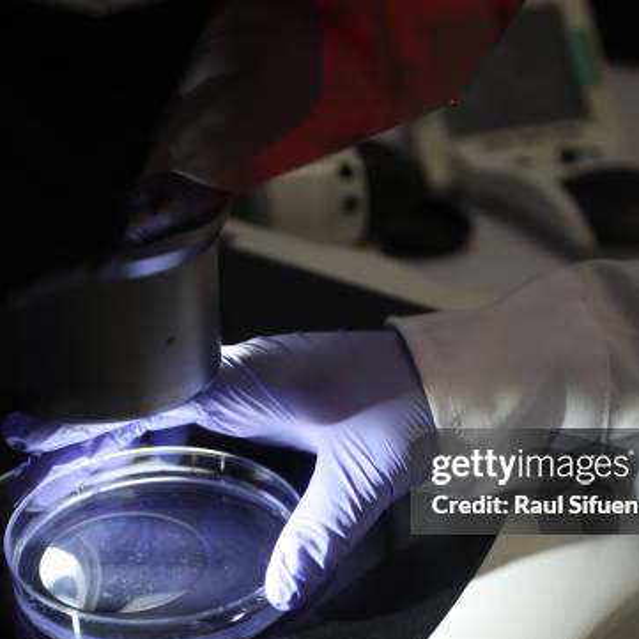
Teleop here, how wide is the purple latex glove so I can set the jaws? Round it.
4 inches

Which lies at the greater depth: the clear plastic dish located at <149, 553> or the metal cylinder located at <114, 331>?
The clear plastic dish

